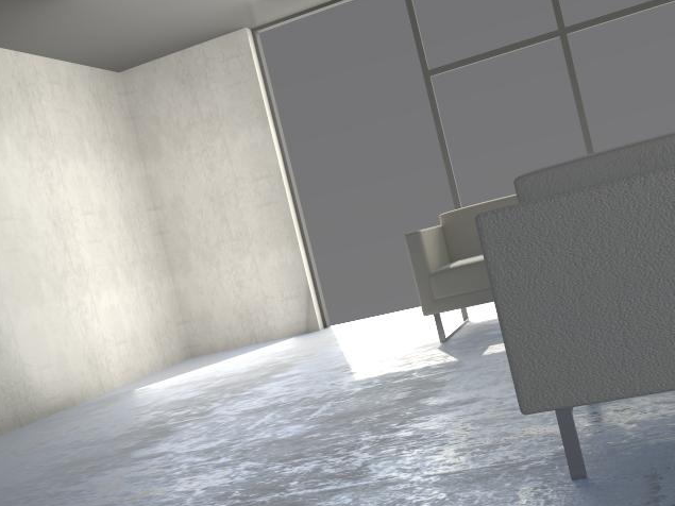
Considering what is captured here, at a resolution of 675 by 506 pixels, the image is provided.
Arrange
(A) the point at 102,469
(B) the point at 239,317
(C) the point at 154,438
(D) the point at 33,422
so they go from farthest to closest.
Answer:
(B) the point at 239,317 → (D) the point at 33,422 → (C) the point at 154,438 → (A) the point at 102,469

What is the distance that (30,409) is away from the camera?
18.9 feet

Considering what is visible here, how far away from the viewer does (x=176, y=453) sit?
3444 mm

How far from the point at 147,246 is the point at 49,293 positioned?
1537 mm

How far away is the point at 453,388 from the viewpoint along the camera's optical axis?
11.4 feet

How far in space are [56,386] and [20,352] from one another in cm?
40

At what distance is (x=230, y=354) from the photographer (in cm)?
737

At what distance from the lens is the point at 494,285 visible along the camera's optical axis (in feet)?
6.60

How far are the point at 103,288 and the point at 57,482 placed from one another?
362cm

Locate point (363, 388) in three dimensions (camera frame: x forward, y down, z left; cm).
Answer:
(397, 57, -11)

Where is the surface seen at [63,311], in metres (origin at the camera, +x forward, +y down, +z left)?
(6.36, 0.40, 1.89)

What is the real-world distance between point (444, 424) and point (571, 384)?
93 cm

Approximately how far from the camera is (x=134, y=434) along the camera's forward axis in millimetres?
4204

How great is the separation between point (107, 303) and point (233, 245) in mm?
1280

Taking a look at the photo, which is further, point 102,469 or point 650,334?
point 102,469

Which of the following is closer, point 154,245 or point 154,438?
point 154,438

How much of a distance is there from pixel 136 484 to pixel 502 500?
1.48 meters

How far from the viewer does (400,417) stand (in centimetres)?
315

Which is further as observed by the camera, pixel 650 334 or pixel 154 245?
pixel 154 245

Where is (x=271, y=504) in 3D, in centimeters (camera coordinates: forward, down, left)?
(237, 64, 17)

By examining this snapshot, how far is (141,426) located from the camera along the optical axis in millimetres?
4394

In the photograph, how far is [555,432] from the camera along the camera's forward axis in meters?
2.46

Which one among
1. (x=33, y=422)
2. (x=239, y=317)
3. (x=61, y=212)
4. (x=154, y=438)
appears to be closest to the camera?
(x=154, y=438)
